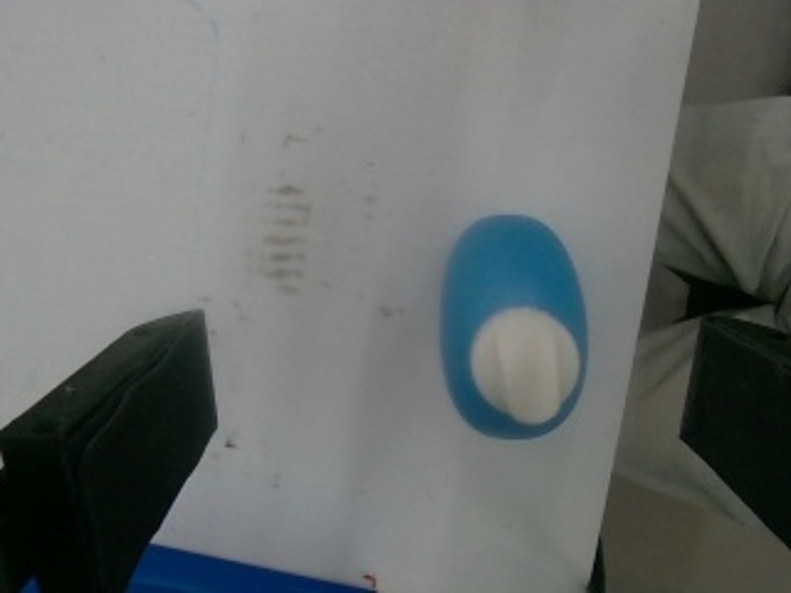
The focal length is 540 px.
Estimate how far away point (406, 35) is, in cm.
34.5
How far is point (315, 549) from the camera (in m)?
0.372
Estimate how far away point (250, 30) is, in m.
0.356
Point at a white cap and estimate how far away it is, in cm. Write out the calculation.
Location: (525, 364)
Edges: (477, 333), (569, 391)
Span in pixels = √((569 − 477)² + (391 − 333)²) = 109 px
Actual span ≈ 3.3 cm
Distance = focal length × actual span / span in pixels = 540 × 3.3 / 109 = 16.3 cm
